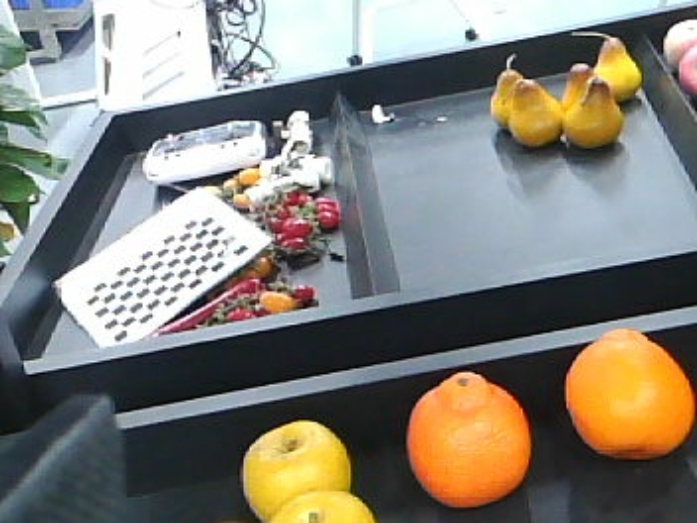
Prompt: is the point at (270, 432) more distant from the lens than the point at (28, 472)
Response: Yes.

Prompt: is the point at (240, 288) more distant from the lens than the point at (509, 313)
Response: Yes.

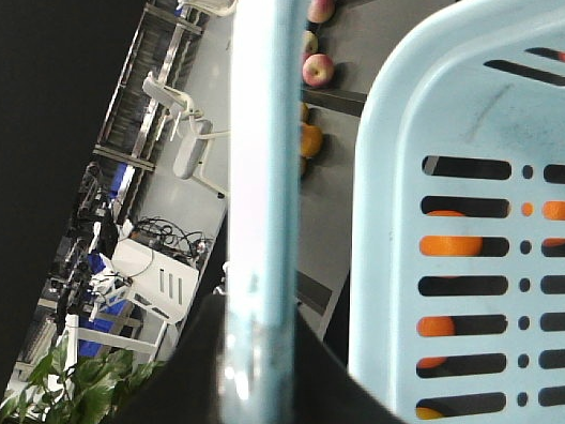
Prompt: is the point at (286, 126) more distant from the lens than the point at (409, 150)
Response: No.

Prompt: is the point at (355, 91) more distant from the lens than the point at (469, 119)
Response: Yes.

